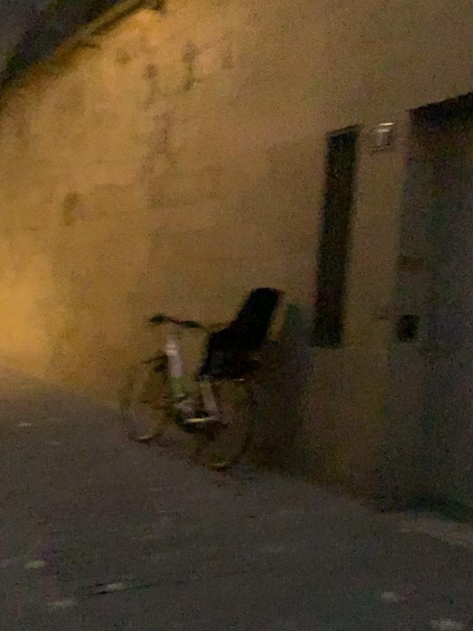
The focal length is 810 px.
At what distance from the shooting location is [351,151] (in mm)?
4959

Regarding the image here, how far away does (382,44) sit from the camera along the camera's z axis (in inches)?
189

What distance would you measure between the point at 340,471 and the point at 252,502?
569 millimetres

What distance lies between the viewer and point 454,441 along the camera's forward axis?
4.56 m

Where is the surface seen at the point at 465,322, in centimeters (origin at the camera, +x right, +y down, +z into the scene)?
(128, 4, 451)

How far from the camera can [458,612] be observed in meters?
3.29

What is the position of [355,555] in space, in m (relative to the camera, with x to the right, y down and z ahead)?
(0.59, 1.20, 3.98)

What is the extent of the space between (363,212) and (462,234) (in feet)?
2.10

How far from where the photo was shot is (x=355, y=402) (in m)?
4.86

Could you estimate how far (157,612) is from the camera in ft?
10.8

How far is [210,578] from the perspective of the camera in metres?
3.68

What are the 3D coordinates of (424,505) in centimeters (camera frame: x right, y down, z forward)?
(112, 114, 479)

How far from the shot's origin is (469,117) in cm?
452

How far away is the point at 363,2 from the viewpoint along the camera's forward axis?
498cm
